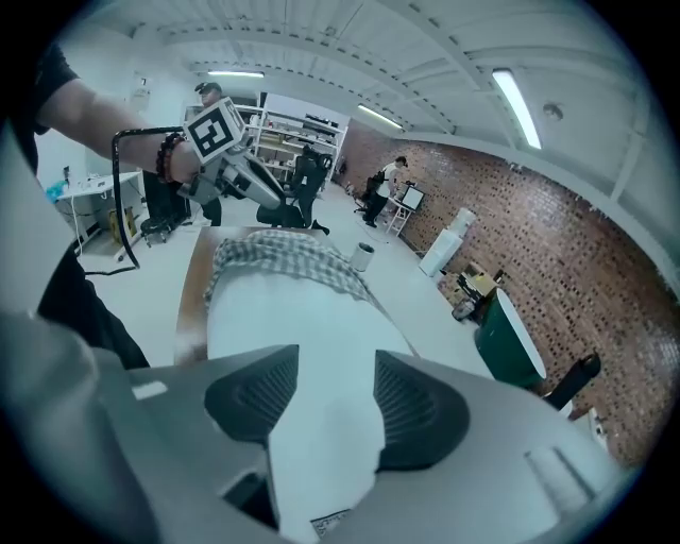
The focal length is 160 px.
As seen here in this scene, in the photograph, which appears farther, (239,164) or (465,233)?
(465,233)

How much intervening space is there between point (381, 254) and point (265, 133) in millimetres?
3691

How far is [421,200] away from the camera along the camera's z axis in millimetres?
3078

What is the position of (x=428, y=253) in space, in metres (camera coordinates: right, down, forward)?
(1.608, -0.281, 2.604)

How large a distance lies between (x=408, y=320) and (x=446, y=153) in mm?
3507

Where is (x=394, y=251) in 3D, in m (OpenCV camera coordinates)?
(1.091, -0.343, 2.942)

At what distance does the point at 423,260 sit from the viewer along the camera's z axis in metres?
2.693

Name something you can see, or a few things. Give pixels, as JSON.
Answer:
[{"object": "small printed tag", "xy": [330, 524]}]

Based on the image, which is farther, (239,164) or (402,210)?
(402,210)

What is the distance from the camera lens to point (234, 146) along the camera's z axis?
0.523ft

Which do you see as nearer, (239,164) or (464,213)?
(239,164)

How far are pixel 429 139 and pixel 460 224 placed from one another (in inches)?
97.62

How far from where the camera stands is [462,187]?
7.736 feet

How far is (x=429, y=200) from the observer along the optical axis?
3017 millimetres

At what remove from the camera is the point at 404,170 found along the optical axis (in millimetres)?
3650

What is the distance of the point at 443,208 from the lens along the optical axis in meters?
2.738

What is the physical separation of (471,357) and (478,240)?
1.833m

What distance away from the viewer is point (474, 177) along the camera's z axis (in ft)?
7.014
